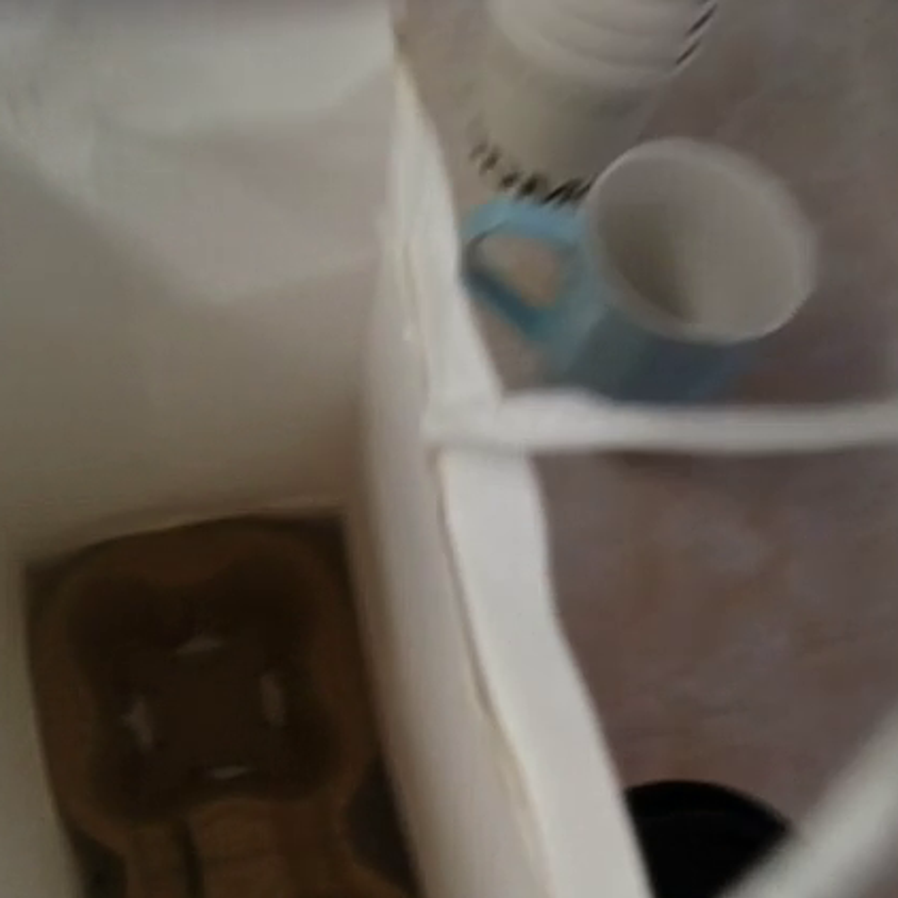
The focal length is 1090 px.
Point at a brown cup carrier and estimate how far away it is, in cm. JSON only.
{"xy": [224, 799], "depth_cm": 32.0}
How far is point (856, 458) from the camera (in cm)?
48.0
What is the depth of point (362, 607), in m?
0.344
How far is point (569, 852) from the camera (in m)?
0.124
